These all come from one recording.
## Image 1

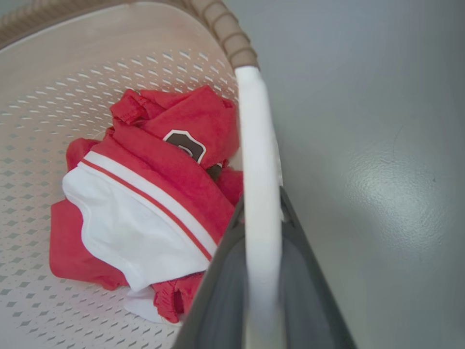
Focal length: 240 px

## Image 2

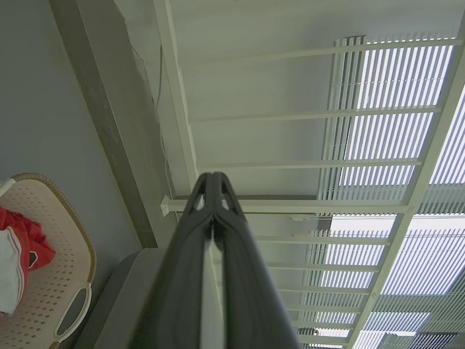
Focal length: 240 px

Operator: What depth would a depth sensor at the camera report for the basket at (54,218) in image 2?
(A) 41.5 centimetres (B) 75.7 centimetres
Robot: A
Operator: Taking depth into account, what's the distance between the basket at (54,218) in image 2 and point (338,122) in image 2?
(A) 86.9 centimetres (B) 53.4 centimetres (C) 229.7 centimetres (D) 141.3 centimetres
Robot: A
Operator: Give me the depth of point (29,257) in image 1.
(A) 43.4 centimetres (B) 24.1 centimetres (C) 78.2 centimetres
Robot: B
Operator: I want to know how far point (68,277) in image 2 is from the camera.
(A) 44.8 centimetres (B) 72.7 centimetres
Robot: A
